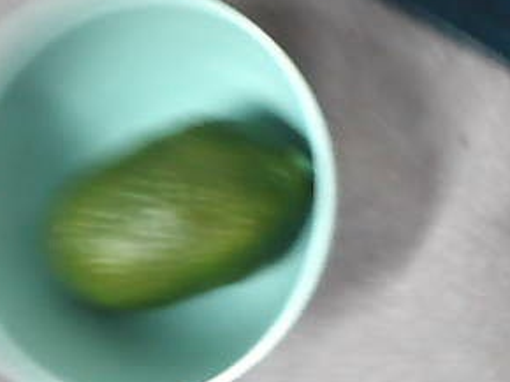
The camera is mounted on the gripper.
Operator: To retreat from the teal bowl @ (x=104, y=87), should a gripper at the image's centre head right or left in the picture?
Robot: right
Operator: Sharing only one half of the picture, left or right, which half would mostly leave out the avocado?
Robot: right
